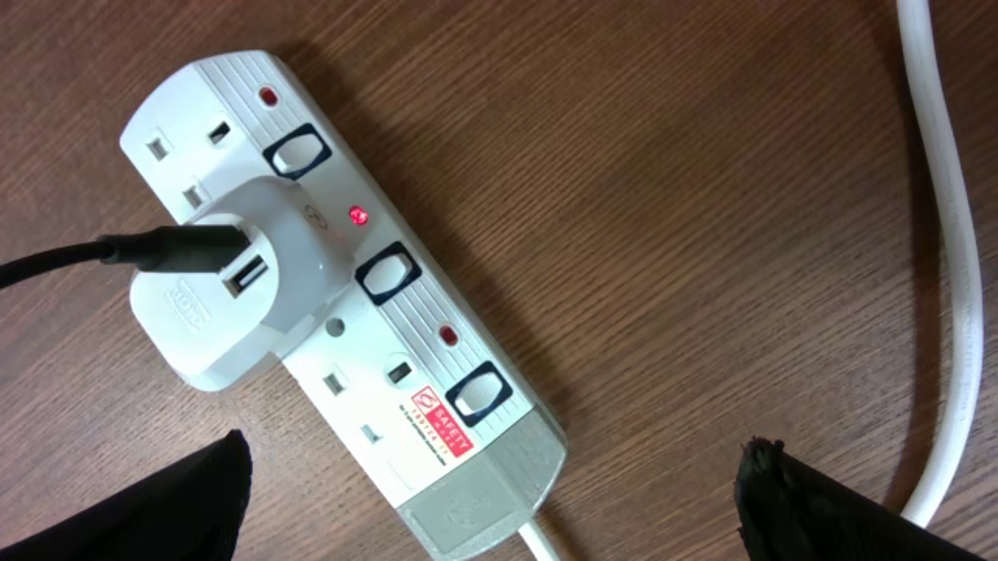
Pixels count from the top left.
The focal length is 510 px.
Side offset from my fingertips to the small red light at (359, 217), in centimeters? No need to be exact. Something like 5 cm to the left.
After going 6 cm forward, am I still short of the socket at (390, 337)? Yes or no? yes
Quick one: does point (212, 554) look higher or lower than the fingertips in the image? Point (212, 554) is lower in the image.
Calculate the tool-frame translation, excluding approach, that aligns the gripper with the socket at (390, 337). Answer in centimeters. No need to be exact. Move the gripper 4 cm to the left and 2 cm down.
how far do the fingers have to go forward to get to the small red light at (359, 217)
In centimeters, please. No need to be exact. 10 cm in the pointing direction.
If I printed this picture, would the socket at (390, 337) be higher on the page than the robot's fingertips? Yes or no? Yes.
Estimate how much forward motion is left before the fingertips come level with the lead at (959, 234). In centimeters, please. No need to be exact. The lead at (959, 234) is 9 cm ahead.
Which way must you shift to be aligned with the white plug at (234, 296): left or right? Left, as far as I can tell.
